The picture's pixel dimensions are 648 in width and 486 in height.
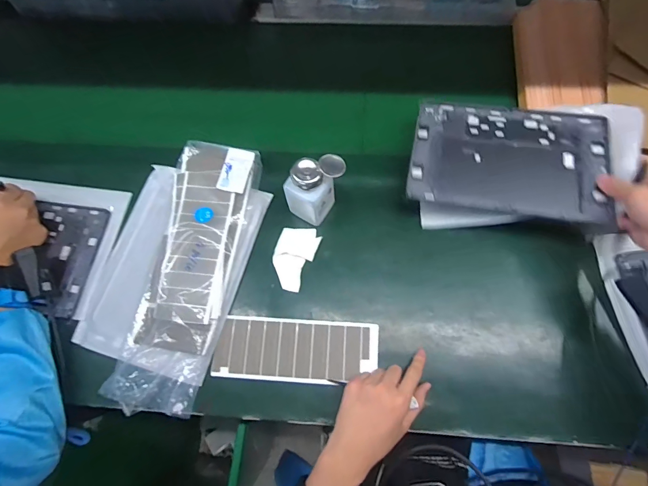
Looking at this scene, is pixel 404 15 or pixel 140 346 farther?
pixel 404 15

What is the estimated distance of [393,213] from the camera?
53.2 centimetres

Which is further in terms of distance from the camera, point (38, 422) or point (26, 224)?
point (26, 224)

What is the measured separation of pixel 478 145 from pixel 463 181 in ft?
0.213

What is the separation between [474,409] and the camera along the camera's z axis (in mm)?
453

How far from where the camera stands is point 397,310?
1.620ft

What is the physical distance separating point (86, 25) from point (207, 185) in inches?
19.37

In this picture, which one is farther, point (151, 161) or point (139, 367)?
point (151, 161)

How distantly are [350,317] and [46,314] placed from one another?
1.344 feet

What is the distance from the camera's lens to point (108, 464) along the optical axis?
2.310 ft

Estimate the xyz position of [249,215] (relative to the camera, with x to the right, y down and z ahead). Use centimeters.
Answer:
(-11.0, -4.1, 53.2)

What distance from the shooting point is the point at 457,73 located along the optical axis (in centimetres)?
72.0

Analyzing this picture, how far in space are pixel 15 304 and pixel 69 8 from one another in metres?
0.568

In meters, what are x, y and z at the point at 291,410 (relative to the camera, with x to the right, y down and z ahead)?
(-0.042, 0.212, 0.455)

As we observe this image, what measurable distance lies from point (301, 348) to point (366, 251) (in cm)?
16.3

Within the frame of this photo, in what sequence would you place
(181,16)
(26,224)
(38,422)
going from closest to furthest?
1. (38,422)
2. (26,224)
3. (181,16)

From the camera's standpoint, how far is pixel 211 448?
1.083 meters

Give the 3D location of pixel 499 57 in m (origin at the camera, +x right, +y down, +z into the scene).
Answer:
(0.332, -0.351, 0.682)

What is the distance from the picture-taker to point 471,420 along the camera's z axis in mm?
450

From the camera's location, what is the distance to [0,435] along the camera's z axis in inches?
15.34

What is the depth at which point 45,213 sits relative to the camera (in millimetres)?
551

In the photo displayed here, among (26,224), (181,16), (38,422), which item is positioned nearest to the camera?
(38,422)

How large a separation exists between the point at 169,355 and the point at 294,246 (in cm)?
22.1
